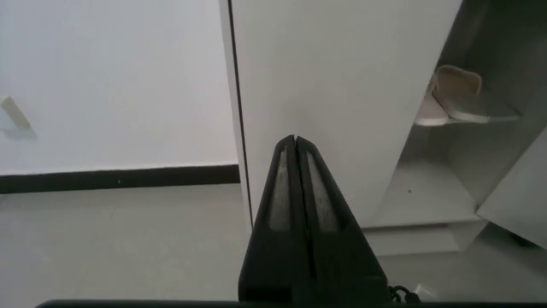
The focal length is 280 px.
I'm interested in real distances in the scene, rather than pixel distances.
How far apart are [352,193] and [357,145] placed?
0.351ft

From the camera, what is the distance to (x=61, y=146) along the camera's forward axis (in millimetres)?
726

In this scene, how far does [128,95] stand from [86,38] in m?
0.133

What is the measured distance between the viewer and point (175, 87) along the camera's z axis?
25.01 inches

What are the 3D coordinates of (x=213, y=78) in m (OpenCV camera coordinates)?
(-0.130, -0.173, 0.624)

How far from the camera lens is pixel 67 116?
670mm

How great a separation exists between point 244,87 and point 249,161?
0.381ft

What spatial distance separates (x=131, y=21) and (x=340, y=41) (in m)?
0.438

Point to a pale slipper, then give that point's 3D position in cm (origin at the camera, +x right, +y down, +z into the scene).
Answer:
[457,90], at (35.0, -12.4, 52.7)

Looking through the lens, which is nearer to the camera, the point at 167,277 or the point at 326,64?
the point at 326,64

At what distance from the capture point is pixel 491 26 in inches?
21.93

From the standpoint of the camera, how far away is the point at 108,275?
642mm

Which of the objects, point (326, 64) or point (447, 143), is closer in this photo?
point (326, 64)

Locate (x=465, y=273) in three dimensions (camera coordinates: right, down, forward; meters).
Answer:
(0.440, 0.266, 0.635)

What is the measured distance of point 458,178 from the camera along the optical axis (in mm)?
655

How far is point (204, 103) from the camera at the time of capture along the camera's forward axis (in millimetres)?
664

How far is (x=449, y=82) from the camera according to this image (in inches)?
20.94
